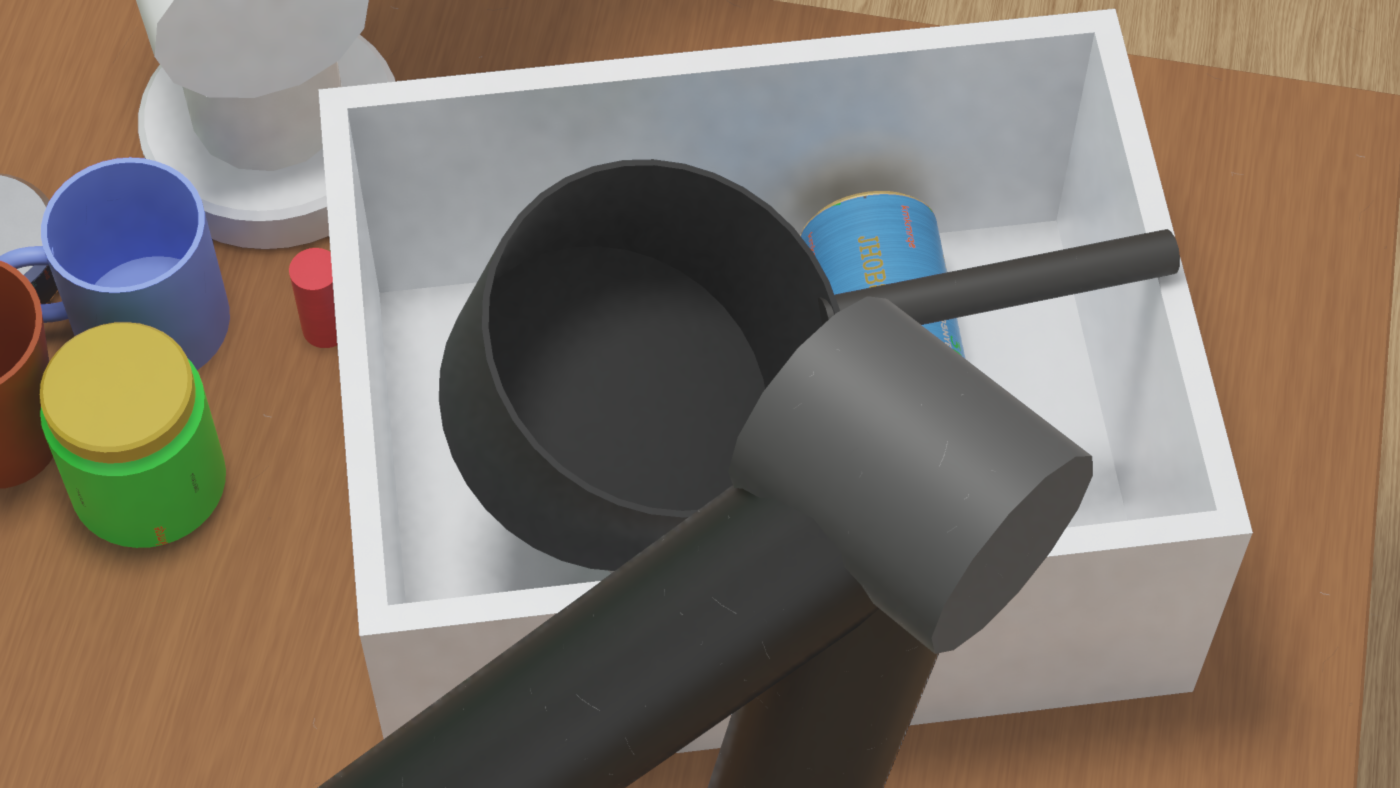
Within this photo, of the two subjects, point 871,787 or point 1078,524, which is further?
point 1078,524

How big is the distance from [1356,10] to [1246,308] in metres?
0.951

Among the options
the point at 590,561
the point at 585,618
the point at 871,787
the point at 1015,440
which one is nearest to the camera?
the point at 1015,440

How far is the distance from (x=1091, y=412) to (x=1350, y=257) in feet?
0.593

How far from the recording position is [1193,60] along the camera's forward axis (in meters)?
2.348

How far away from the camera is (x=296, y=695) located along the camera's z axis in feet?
4.551

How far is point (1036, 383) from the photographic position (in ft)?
4.850

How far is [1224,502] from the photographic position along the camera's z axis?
125.2cm

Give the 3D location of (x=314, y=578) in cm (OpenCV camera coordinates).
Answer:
(-19.7, 9.4, 142.0)

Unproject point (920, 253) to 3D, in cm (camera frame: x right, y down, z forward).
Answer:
(11.4, -7.3, 143.9)

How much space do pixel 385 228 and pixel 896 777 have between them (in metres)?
0.390

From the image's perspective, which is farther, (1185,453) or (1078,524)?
(1078,524)

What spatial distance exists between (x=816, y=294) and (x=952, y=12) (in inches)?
45.02

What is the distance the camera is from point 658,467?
4.302 feet

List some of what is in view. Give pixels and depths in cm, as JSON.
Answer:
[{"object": "cylinder", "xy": [315, 296], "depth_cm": 144.7}, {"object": "jar", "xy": [132, 434], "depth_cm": 134.6}]

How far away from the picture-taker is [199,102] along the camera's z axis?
147.1 cm

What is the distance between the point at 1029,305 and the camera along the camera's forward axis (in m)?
1.503

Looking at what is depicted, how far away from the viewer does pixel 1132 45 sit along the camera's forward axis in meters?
2.356
